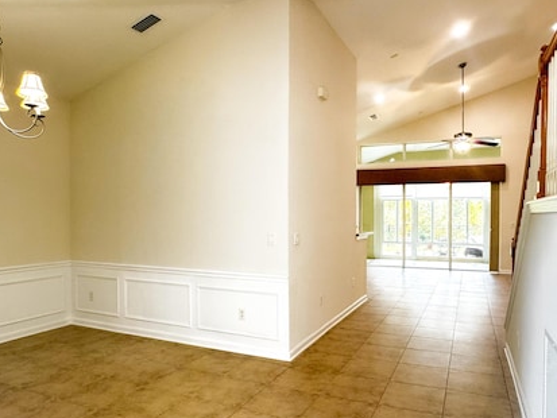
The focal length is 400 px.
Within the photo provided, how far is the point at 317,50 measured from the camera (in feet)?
14.9

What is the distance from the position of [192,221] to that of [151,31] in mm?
2075

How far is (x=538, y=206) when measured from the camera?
7.32 feet

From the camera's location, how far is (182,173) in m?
4.51

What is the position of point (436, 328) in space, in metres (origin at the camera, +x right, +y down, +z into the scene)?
(2.01, 1.52, 4.91)

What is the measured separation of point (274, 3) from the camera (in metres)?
3.97

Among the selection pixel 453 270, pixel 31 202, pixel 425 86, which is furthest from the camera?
pixel 453 270

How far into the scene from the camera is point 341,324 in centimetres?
512

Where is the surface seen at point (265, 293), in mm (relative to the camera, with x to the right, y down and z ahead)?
(-128, 854, 3987)

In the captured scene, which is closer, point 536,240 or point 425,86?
point 536,240

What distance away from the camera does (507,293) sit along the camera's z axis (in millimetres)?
6946

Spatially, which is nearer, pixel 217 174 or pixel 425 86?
pixel 217 174

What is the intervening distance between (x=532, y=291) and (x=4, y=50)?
17.1 ft

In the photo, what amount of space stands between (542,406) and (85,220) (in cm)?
525

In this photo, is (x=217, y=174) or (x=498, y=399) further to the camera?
(x=217, y=174)

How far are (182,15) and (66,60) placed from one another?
4.68 feet

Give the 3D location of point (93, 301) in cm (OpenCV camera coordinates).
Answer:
(-240, 121, 528)

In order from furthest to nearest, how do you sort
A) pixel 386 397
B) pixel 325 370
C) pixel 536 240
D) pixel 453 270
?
1. pixel 453 270
2. pixel 325 370
3. pixel 386 397
4. pixel 536 240

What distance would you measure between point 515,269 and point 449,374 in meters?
1.15

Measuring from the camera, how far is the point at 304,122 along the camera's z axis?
4.21 meters

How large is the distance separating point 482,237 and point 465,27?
5.89m

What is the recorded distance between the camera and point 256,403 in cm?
305

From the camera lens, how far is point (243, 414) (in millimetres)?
2894
